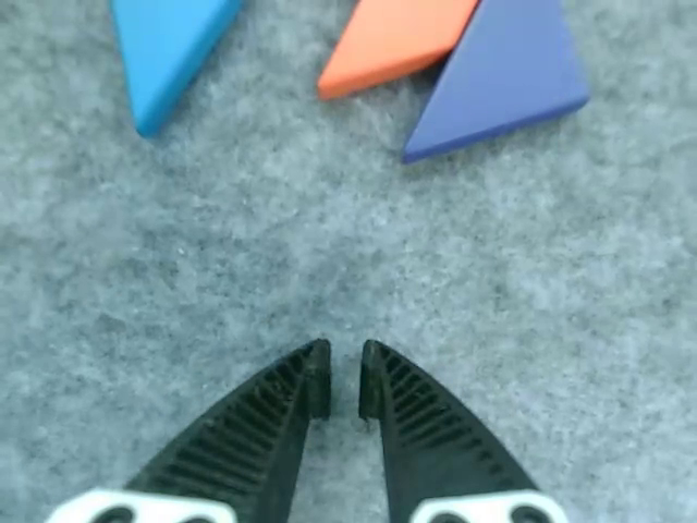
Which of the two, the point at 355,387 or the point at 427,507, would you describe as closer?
the point at 427,507

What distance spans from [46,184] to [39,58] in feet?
0.11

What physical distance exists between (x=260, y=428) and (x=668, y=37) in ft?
0.44

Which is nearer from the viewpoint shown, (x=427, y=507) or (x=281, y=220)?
(x=427, y=507)

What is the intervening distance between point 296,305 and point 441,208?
4.4 cm

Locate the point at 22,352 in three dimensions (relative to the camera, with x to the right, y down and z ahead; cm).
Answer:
(-8.5, 2.3, 12.4)

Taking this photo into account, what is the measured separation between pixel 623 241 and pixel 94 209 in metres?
0.13

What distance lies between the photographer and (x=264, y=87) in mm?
125

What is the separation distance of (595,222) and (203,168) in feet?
0.33

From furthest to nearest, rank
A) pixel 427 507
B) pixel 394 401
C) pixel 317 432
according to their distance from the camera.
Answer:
pixel 317 432 > pixel 394 401 > pixel 427 507

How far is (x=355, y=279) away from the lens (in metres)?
0.12

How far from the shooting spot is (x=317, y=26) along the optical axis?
4.95 inches

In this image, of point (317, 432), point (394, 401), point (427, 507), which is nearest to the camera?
point (427, 507)

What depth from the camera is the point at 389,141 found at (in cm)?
12.4

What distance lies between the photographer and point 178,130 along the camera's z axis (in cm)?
12.5

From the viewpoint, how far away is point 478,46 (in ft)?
0.38

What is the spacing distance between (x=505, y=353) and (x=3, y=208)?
132mm

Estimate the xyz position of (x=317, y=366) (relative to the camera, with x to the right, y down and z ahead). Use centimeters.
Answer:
(-1.0, 2.3, 10.7)

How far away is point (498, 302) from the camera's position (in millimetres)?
122

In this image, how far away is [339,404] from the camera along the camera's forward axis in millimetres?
122

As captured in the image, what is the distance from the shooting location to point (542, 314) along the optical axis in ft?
0.40

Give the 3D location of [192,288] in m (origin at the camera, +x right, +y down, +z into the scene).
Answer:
(-0.043, 0.007, 0.124)
